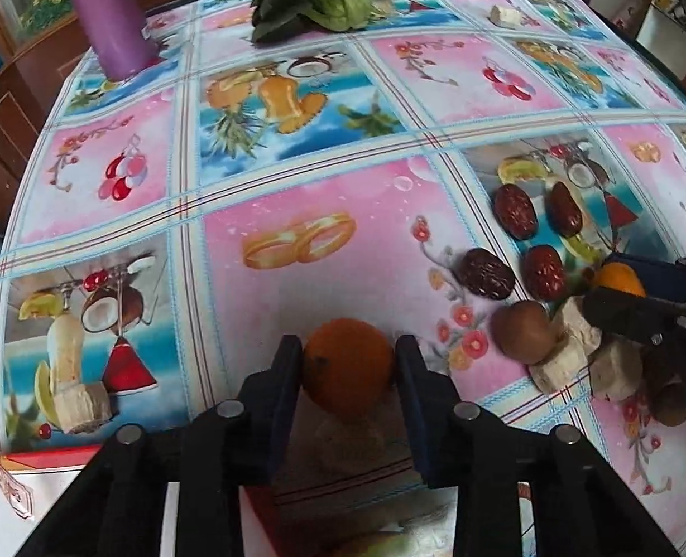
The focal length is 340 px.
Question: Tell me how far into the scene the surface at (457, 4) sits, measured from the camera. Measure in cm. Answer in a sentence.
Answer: In camera coordinates, the surface at (457, 4) has a depth of 29.0 centimetres.

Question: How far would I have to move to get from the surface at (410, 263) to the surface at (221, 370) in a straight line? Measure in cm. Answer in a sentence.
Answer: The actual distance between the surface at (410, 263) and the surface at (221, 370) is close to 9.5 centimetres.

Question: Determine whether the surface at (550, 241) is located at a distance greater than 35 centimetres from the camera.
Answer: Nope

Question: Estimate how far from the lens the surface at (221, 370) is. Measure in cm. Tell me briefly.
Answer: The surface at (221, 370) is at a depth of 13.4 centimetres.

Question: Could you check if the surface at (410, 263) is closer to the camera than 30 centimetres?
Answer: Yep

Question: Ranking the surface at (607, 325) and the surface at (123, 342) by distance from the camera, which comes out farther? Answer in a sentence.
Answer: Comparing the surface at (607, 325) with the surface at (123, 342), the object at greater depth is the surface at (123, 342).

